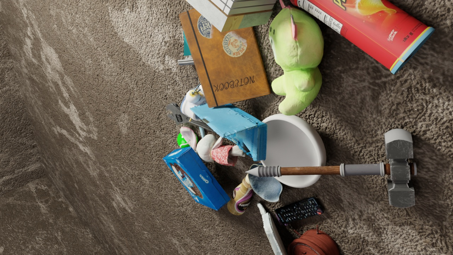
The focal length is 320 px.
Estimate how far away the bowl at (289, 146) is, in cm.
73.6
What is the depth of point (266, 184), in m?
0.817
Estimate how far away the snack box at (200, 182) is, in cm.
101.6
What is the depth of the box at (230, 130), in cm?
78.2
